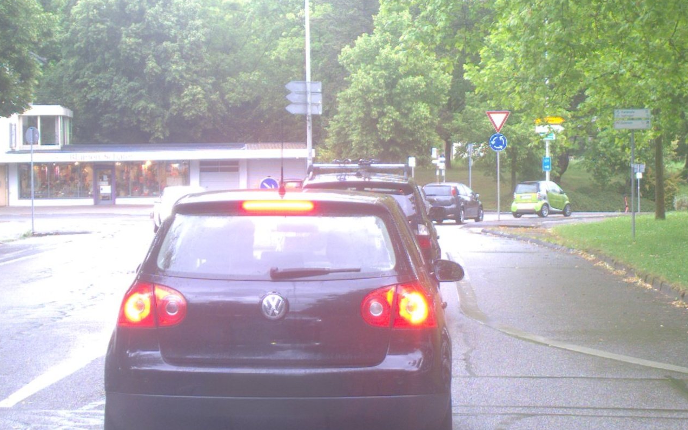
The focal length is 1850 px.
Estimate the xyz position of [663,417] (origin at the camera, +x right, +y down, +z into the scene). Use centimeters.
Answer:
(212, 134, 1228)

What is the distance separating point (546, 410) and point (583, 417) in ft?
1.53

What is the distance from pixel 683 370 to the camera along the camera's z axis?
15549 mm

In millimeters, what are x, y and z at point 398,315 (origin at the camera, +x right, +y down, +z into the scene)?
(255, 460, 8578)

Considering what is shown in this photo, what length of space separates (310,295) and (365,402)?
56 cm

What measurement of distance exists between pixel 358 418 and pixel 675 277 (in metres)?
20.0

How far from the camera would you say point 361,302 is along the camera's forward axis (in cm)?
856

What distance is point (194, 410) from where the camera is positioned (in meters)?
8.51

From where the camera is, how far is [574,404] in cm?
1283

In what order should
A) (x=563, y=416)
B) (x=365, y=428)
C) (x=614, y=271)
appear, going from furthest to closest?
1. (x=614, y=271)
2. (x=563, y=416)
3. (x=365, y=428)

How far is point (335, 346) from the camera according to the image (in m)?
8.61

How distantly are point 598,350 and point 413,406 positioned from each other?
8.68 meters

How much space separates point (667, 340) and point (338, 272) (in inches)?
414

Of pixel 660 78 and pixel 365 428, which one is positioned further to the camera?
pixel 660 78

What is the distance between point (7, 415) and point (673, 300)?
1450 cm

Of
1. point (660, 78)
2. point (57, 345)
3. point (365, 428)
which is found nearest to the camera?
point (365, 428)

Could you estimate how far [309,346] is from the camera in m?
8.60

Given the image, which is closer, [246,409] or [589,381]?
[246,409]

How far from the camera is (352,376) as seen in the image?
8.48m

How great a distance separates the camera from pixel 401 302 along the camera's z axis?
8.65 m

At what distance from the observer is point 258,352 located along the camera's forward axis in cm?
861

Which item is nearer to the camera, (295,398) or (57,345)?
(295,398)

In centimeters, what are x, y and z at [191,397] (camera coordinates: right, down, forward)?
(-71, 84, 860)
